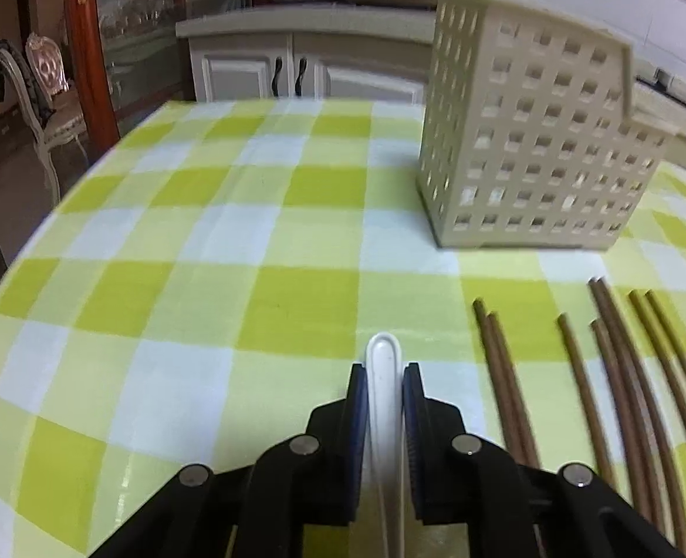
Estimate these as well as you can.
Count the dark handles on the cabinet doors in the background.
two

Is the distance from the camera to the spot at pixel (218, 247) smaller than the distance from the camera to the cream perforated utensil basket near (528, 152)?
No

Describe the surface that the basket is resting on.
It rests on a table covered with a green and white checked cloth.

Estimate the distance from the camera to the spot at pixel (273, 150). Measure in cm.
By my estimate, the spot at pixel (273, 150) is 30.5 centimetres from the camera.

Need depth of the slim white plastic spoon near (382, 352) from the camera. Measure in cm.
The slim white plastic spoon near (382, 352) lies at roughly 13.9 centimetres from the camera.

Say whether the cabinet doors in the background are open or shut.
shut

